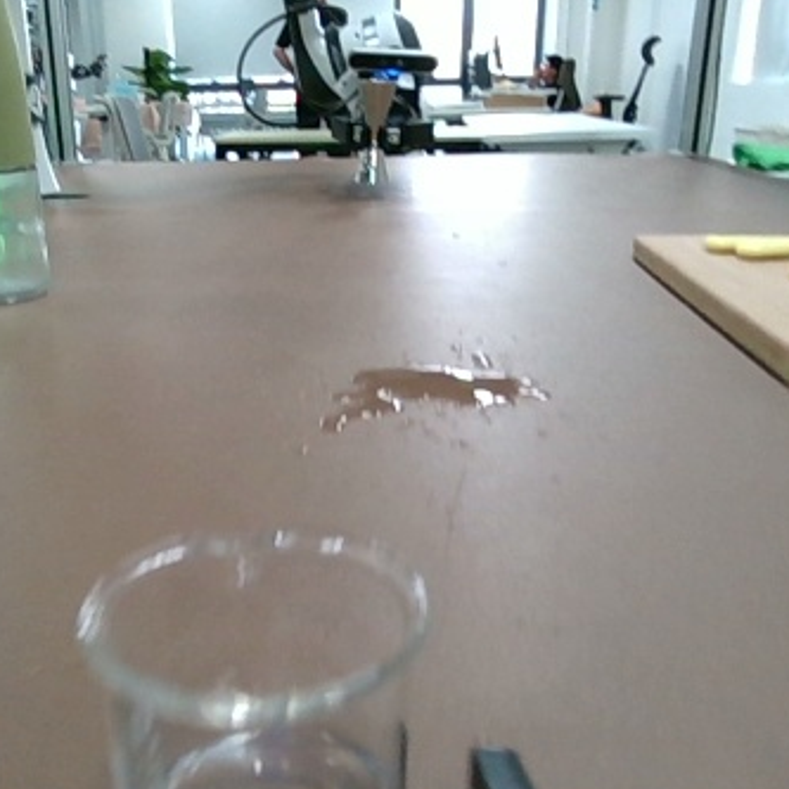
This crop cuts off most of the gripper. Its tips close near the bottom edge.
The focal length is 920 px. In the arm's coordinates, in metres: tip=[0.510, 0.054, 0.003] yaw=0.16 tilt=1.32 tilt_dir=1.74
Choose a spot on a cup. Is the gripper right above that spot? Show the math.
Cup: pixel (252, 659)
Where the gripper would land: (237, 774)
Gap right in the image ≈ 0.000 m
Gap up in the image ≈ 0.053 m
Image right, in the arm's axes = (cos(yaw), sin(yaw)) = (cos(0.16), sin(0.16)) = (0.987, 0.159)
Image up, in the arm's axes = (-sin(yaw), cos(yaw)) = (-0.159, 0.987)
Move = gap right × image right + gap up × image up = 0.000 × (0.987, 0.159) + 0.053 × (-0.159, 0.987) = (-0.008, 0.052) m
Target = tip + move = (0.510, 0.054) + (-0.008, 0.052) = (0.502, 0.106) m
Length of the move = √((-0.008)² + 0.052²) = 0.053 m
Lined up (within 0.02 m)? 0.053 ≥ 0.02, so no
